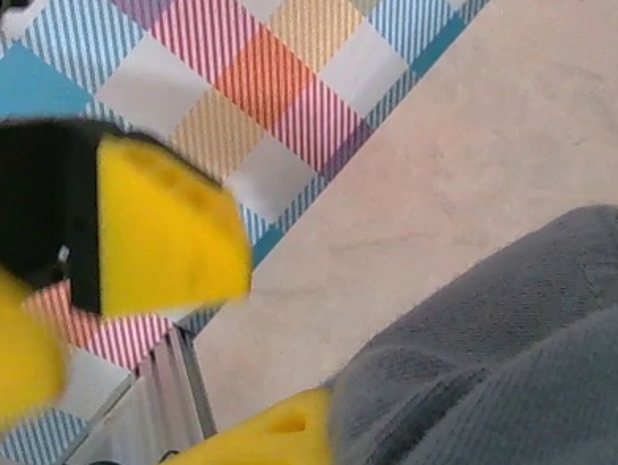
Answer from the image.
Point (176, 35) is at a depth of 25.3 inches.
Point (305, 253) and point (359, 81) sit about 8.8 inches from each other.
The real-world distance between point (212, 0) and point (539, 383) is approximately 25.3 inches.
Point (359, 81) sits 29.0 inches from the camera.
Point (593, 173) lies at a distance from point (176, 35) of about 17.0 inches.
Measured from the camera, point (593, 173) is 17.8 inches away.
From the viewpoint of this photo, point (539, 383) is 2.5 inches away.
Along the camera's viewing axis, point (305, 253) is 26.4 inches out.
